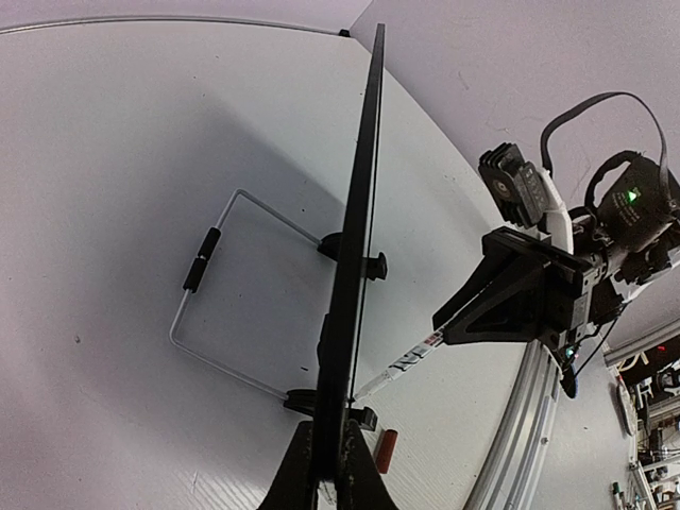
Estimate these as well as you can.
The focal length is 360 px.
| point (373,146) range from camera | 114mm |
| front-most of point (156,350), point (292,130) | point (156,350) |
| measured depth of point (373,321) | 345mm |
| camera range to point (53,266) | 199mm |
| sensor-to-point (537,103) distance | 634mm |
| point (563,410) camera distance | 467mm |
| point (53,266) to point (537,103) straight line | 824mm |
